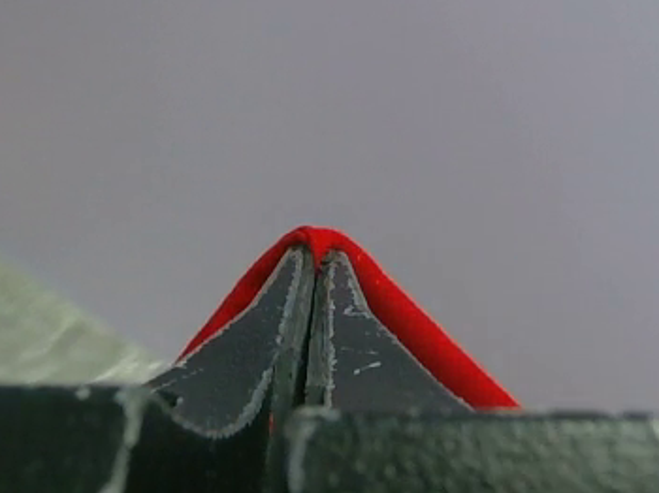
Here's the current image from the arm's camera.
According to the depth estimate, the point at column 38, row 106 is 24 inches from the camera.
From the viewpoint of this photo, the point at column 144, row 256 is 28 inches away.
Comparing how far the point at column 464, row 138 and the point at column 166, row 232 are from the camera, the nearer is the point at column 464, row 138.
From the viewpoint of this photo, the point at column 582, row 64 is 21 inches away.
